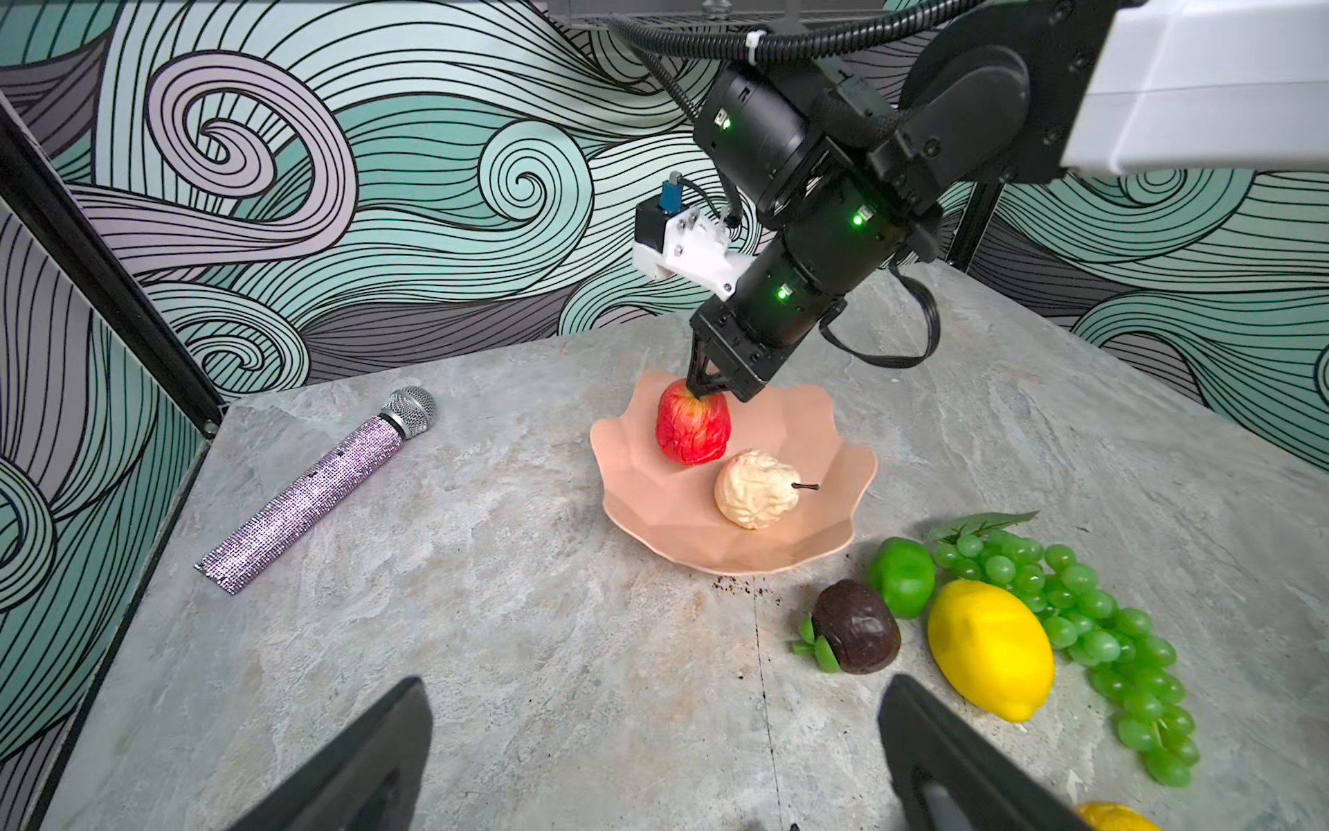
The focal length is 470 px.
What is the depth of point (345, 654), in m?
0.361
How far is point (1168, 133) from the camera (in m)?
0.168
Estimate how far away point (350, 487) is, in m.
0.459
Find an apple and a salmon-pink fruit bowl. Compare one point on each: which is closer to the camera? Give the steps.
Apple: pixel (694, 425), depth ≈ 40.6 cm
Salmon-pink fruit bowl: pixel (657, 494), depth ≈ 44.9 cm
Depths: 40.6 < 44.9
Answer: apple
